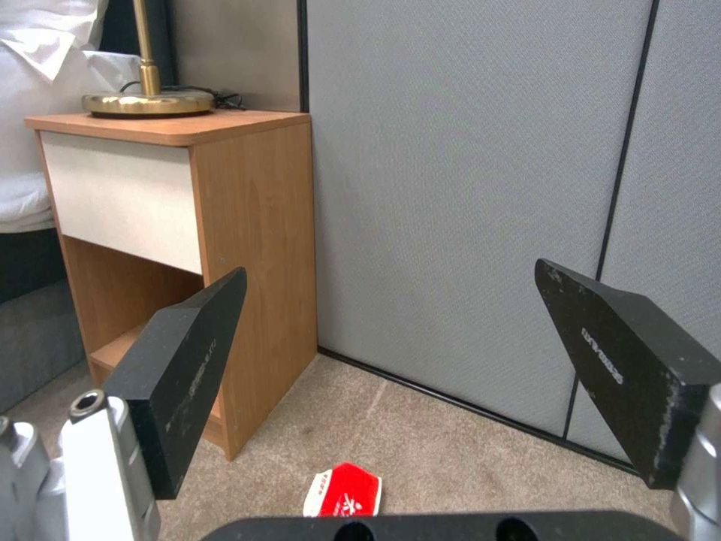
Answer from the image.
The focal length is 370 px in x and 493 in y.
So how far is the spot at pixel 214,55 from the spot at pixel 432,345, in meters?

~0.684 meters.

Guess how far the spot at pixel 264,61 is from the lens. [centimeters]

~76.8 centimeters.

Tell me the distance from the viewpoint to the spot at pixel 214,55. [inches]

~31.9 inches.

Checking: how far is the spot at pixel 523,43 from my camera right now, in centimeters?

~56.3 centimeters.

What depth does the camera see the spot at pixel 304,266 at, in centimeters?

~82.5 centimeters.

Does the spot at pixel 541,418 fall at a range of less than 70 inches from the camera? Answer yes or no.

Yes.

